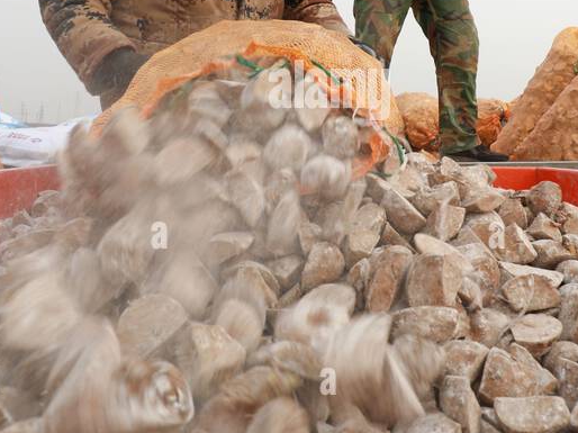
The orange mesh sack at (265, 46) is how far from the camera (m)? Number only.
1.57

